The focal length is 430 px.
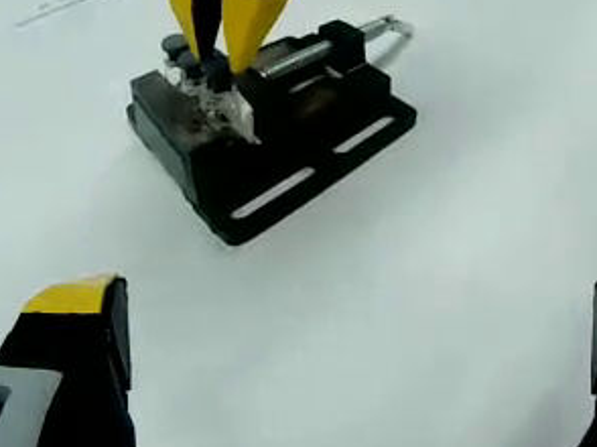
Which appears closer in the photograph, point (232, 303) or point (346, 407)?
point (346, 407)

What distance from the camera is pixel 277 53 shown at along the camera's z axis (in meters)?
0.28

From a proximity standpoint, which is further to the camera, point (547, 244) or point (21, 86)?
point (21, 86)

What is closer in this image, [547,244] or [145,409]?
[145,409]

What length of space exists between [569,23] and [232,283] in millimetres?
447

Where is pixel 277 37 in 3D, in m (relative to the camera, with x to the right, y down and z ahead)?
(-0.021, -0.158, 0.345)

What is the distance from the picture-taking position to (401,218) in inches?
8.92

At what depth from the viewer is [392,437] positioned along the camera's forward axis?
15.9 cm

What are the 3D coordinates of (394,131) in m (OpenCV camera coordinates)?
(0.061, -0.058, 0.262)

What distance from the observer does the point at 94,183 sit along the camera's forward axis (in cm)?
24.1

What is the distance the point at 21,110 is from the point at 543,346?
377 millimetres

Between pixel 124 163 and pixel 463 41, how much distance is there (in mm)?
301

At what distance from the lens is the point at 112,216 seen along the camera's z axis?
22.7cm

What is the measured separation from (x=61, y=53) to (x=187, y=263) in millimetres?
263

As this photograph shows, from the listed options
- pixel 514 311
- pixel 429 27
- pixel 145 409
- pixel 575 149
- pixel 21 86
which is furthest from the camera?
pixel 429 27

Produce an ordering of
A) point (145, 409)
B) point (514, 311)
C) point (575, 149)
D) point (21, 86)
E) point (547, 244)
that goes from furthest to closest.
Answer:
point (21, 86) > point (575, 149) > point (547, 244) > point (514, 311) > point (145, 409)

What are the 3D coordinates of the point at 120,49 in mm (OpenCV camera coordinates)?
(-161, -142, 334)

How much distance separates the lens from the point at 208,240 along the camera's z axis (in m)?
0.22

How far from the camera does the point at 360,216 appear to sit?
228 mm

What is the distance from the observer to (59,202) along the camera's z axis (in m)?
0.23

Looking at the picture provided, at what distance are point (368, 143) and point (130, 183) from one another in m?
0.14

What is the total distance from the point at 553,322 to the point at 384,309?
84 millimetres

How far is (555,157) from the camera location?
24.9cm
